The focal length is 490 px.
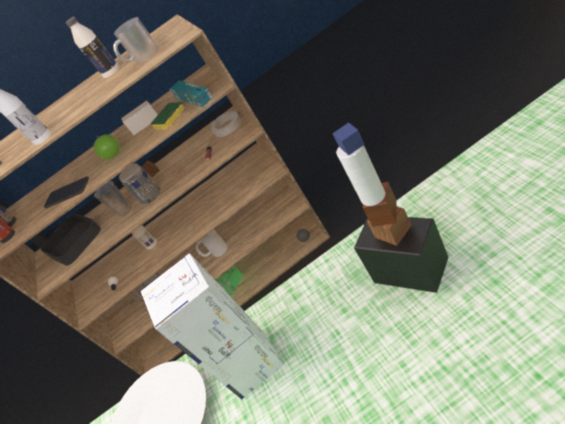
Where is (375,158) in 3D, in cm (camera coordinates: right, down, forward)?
(40.5, -23.2, 213.8)

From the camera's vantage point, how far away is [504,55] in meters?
2.21

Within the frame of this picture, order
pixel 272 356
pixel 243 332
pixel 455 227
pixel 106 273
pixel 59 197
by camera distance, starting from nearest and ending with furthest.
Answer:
pixel 243 332
pixel 272 356
pixel 455 227
pixel 59 197
pixel 106 273

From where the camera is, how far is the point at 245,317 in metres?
0.67

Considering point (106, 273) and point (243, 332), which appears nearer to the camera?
point (243, 332)

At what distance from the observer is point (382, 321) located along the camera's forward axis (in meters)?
0.66

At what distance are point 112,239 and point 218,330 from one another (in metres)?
1.08

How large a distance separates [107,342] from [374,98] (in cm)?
164.1

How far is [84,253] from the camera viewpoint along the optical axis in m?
1.60

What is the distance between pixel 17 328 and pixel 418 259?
2510 mm

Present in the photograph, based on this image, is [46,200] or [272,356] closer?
[272,356]

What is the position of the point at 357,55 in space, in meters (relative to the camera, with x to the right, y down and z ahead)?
(0.424, -0.891, 2.799)

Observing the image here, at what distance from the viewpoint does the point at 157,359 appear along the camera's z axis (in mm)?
1921

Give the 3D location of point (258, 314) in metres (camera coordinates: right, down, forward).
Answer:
(-0.038, 0.160, 0.767)

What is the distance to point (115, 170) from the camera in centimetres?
146.1

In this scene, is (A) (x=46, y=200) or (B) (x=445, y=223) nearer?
(B) (x=445, y=223)

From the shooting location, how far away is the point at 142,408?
74.0 cm

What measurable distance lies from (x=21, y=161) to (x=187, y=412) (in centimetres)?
94.3

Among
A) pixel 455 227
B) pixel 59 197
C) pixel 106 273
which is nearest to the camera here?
pixel 455 227

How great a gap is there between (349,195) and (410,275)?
1427mm

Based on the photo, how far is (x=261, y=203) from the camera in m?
1.97

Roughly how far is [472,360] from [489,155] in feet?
1.12

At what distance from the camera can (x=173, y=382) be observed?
74.3 cm
